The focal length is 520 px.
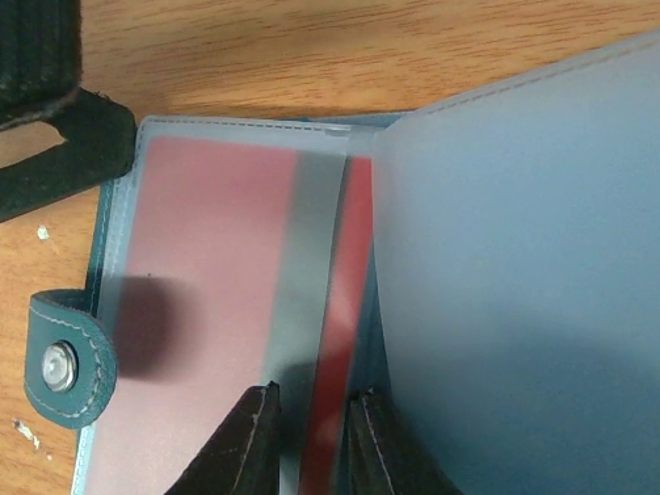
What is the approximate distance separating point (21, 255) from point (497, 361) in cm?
13.2

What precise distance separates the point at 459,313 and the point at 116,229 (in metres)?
0.074

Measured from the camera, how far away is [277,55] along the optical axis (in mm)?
113

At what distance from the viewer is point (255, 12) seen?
0.382ft

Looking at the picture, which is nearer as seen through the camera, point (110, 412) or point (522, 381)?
point (522, 381)

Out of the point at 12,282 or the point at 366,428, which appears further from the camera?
the point at 12,282

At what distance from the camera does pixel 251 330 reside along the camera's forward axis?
98mm

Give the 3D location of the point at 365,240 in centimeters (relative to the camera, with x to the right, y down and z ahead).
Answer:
(0.6, -0.1, 9.1)

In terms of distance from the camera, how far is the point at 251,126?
10.0cm

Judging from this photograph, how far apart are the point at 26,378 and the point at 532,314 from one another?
9.4 cm

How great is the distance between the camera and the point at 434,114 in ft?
0.301

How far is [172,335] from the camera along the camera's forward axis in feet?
0.342

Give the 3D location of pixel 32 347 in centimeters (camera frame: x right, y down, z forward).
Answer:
(-5.8, 2.0, 9.9)

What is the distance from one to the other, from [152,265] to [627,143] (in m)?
0.090

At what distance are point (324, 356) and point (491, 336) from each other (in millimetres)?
29

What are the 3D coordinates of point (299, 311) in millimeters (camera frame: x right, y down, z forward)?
(-6, 12, 94)

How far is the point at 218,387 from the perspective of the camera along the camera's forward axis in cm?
10.0

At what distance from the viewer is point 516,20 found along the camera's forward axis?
0.093 m

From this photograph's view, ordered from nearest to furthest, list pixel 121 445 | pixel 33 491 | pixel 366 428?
pixel 366 428, pixel 121 445, pixel 33 491

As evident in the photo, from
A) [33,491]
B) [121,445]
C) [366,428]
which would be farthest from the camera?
[33,491]

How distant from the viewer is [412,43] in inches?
3.97

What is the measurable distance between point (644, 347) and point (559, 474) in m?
0.022
